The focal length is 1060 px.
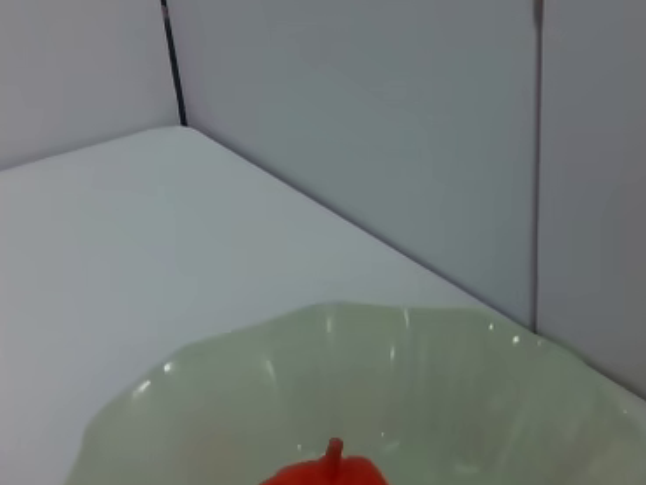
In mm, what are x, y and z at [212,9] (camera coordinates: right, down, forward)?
(-76, -162, 752)

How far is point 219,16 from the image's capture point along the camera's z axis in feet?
2.44

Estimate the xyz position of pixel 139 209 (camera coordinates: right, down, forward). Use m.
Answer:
(-0.122, -0.022, 0.722)

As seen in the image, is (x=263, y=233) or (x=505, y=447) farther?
(x=263, y=233)

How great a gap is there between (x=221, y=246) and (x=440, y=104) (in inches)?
7.19

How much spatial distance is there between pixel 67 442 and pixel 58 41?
0.37 meters

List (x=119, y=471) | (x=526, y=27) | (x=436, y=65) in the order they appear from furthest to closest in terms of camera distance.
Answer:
(x=436, y=65), (x=526, y=27), (x=119, y=471)

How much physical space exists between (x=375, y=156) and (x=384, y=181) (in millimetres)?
16

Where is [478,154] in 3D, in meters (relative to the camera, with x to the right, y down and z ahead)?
(0.081, -0.045, 0.544)

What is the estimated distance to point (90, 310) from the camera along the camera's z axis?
612 millimetres

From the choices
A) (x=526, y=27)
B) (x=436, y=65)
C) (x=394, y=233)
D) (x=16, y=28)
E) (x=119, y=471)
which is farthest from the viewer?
(x=16, y=28)

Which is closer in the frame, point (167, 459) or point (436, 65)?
point (167, 459)

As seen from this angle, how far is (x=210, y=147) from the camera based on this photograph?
80.6 cm

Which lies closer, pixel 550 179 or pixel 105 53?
pixel 550 179

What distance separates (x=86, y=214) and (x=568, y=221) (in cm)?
35.2

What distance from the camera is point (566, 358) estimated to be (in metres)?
0.44

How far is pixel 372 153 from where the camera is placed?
63.4 centimetres

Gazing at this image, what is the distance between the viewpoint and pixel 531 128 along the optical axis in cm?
50.2

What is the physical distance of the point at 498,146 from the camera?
529 millimetres

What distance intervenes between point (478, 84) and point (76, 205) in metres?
0.33

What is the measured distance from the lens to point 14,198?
752 mm

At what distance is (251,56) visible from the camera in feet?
2.38

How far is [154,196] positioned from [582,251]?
338 millimetres
